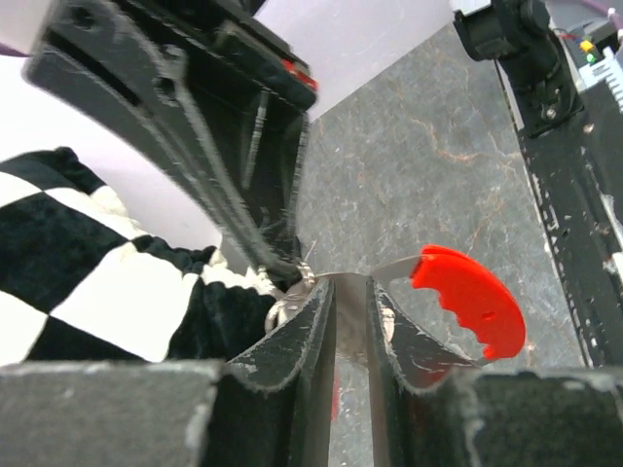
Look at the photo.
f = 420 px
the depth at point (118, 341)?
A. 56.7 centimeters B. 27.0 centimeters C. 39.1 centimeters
A
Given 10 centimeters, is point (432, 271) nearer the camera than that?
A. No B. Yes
A
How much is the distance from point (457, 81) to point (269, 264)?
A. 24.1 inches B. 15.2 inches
A
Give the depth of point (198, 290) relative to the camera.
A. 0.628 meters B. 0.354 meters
A
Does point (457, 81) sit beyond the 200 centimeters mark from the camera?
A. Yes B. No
B
